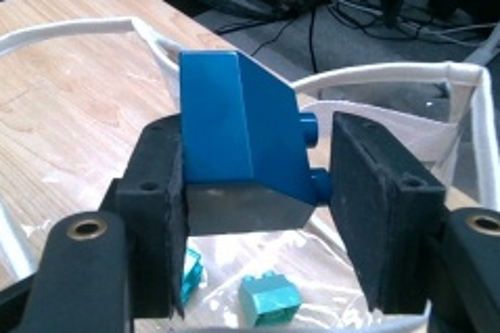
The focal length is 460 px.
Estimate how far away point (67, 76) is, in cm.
46.2
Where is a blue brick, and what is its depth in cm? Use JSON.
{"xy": [241, 135], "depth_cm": 9.2}
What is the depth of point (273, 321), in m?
0.302
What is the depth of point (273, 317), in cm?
29.6
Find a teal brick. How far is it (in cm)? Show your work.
Position in the image: (268, 298)
Endpoints: (241, 301), (300, 295)
Span in pixels = sqrt((300 - 241)^2 + (301 - 295)^2) = 59 px
Actual span ≈ 3.9 cm
Distance from the camera = focal length * actual span / span in pixels = 460 * 3.9 / 59 = 30.4 cm
